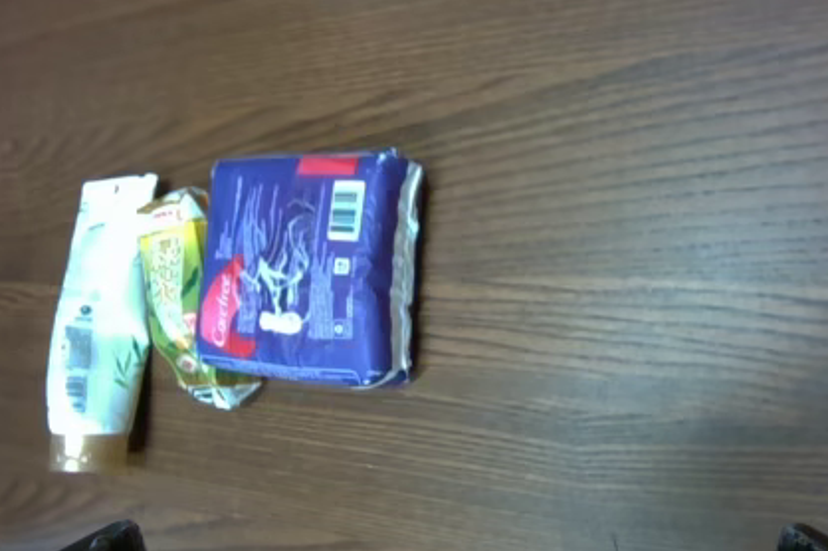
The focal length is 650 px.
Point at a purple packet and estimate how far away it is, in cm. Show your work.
Pixel: (306, 322)
Opposite edges: (301, 379), (316, 156)
Span in pixels = √((316 - 301)² + (379 - 156)²) = 224 px
True span ≈ 12.5 cm
Depth = focal length · true span / span in pixels = 650 · 12.5 / 224 = 36.3 cm
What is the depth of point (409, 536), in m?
0.390
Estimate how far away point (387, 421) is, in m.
0.399
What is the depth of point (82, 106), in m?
0.514
